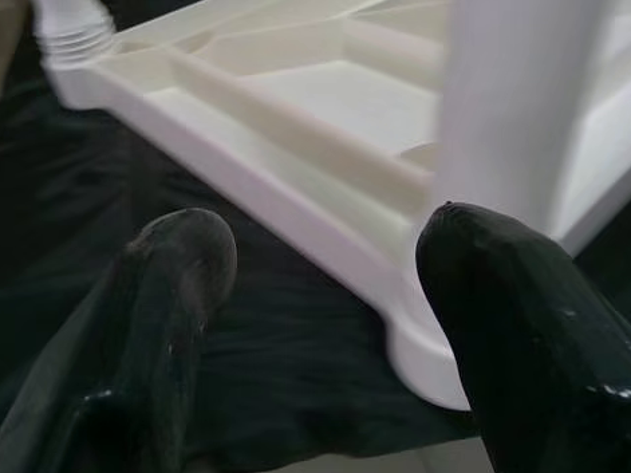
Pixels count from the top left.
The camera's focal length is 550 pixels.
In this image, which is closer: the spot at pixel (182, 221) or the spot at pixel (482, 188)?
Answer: The nearer one is the spot at pixel (182, 221).
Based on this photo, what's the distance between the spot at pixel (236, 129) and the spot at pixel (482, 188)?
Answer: That's roughly 7.1 inches.
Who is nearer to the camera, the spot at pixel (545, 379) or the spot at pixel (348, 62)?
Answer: The spot at pixel (545, 379), it seems.
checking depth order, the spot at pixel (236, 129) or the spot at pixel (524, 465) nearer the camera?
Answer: The spot at pixel (524, 465), I think.
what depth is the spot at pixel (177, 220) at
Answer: I'd estimate 3.5 inches.
